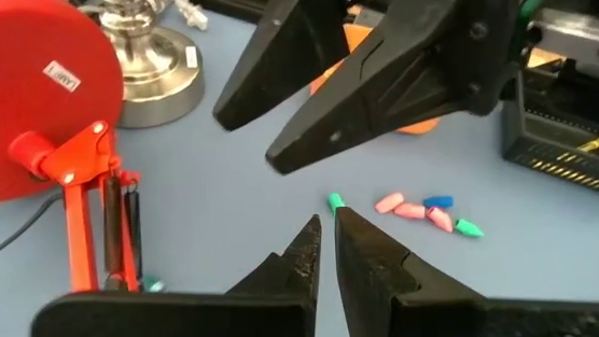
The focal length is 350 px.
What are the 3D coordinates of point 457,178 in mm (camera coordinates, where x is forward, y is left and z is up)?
(351, -156, -10)

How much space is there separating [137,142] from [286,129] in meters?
0.248

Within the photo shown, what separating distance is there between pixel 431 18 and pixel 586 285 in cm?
31.8

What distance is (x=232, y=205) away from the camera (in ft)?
0.946

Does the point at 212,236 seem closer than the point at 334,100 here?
No

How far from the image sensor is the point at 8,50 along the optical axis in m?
0.186

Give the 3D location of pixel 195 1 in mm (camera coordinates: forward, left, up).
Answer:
(471, 144, 231)

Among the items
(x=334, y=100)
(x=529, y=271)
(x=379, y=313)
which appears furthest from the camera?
(x=529, y=271)

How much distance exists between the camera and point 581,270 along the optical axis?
0.307 meters

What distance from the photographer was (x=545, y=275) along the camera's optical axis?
0.976ft

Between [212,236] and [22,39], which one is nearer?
[22,39]

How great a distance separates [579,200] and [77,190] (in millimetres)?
445

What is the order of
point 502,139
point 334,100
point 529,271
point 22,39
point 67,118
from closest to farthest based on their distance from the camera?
1. point 334,100
2. point 22,39
3. point 67,118
4. point 529,271
5. point 502,139

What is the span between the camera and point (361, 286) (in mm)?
76

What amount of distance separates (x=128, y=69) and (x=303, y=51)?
0.755 ft

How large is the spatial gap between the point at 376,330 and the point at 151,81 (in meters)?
0.307

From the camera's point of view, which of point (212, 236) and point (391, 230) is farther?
point (391, 230)

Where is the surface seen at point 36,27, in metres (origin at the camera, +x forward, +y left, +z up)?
(0.192, 0.152, 0.081)

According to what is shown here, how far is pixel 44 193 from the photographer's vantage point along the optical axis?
0.262 m

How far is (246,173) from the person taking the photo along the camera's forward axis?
0.310 m

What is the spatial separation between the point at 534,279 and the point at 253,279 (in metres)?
0.315

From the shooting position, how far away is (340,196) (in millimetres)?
312

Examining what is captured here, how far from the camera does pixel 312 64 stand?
0.488ft
